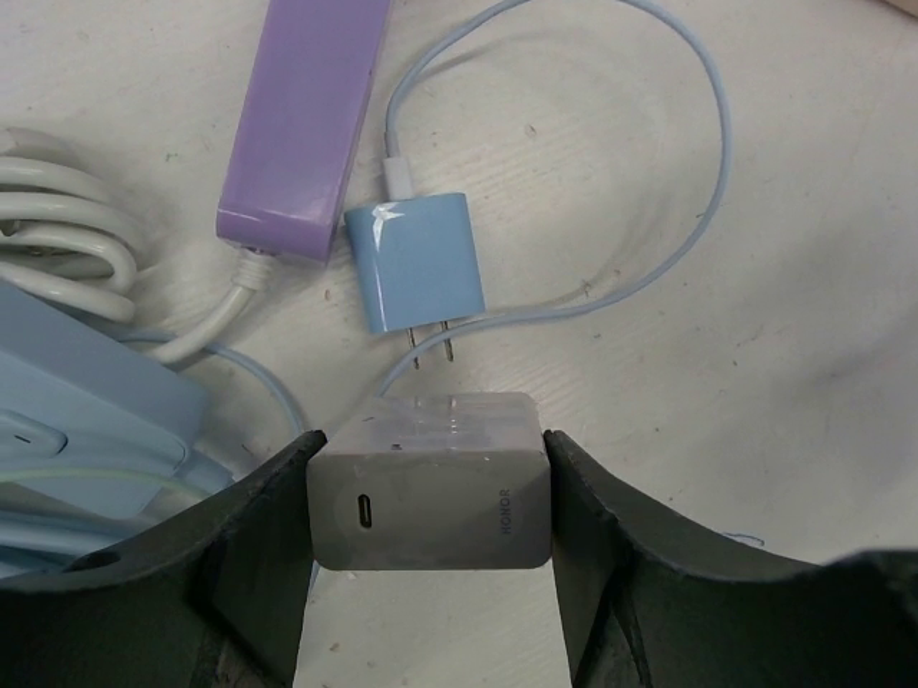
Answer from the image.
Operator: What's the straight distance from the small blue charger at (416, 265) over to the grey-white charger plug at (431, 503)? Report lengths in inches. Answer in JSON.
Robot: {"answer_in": 3.4}
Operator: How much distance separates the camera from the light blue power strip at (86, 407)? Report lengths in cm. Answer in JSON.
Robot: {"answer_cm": 14.8}
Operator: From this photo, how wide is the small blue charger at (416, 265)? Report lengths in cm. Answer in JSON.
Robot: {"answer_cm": 3.9}
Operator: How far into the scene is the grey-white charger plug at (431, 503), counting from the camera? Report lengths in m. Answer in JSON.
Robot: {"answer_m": 0.122}
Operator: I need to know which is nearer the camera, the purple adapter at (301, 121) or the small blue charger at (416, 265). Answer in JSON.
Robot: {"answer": "purple adapter"}
